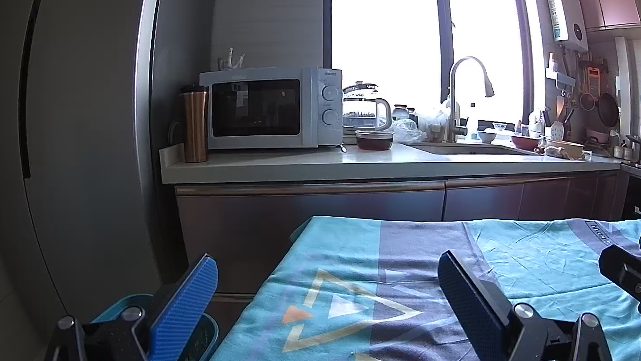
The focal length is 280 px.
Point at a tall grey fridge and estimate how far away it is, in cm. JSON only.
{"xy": [96, 186], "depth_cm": 48.8}
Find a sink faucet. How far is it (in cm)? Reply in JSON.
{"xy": [452, 129], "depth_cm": 119.4}
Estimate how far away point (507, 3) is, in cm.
129.6
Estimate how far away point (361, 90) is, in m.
1.059
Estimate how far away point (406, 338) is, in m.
0.223
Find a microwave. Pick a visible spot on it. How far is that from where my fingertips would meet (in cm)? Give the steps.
Where the fingertips would meet: pixel (326, 248), depth ≈ 13.1 cm
Microwave: pixel (257, 107), depth ≈ 79.0 cm
Ahead = object depth - fingertip depth = 79.0 - 13.1 = 65.9 cm
Right of the fingertips ≈ -20.9 cm
Down from the fingertips ≈ -24.0 cm
Total distance = sqrt(ahead^2 + right^2 + down^2) = sqrt(65.9^2 + (-20.9)^2 + (-24.0)^2) = 73.2 cm
